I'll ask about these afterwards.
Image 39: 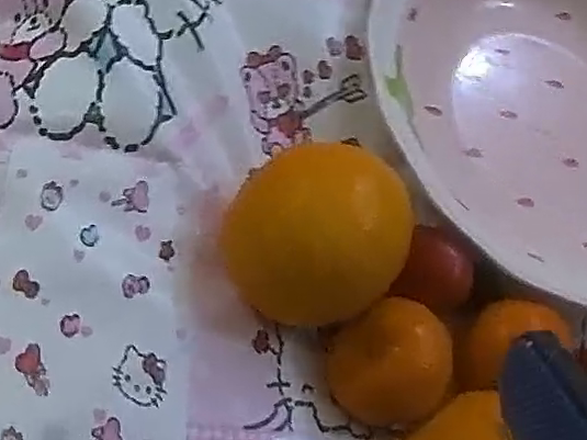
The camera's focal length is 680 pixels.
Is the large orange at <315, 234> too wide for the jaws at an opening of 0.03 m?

Yep.

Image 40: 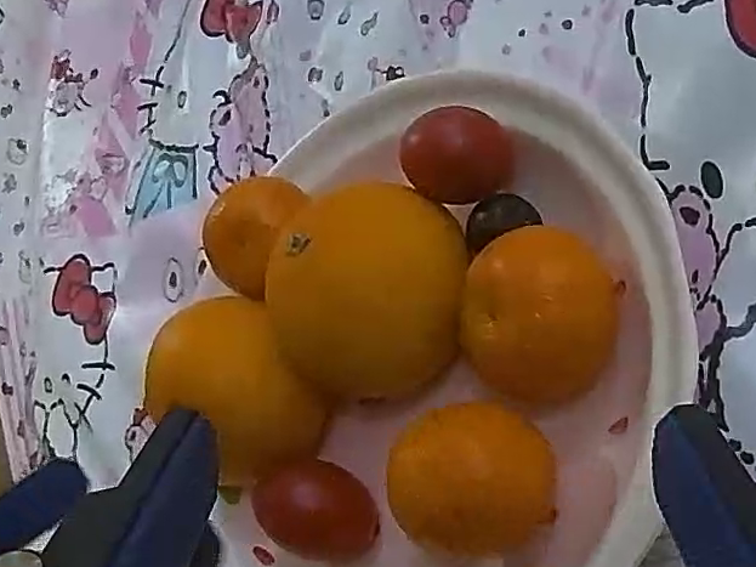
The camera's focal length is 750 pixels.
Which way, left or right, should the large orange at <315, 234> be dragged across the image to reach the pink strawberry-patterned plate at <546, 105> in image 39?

Right.

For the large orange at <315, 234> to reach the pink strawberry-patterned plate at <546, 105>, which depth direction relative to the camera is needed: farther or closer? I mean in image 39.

Farther.

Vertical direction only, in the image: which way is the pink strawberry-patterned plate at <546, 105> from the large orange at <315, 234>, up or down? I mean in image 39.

Up.

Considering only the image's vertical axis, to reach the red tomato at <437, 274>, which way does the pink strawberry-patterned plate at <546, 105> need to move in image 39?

Down.

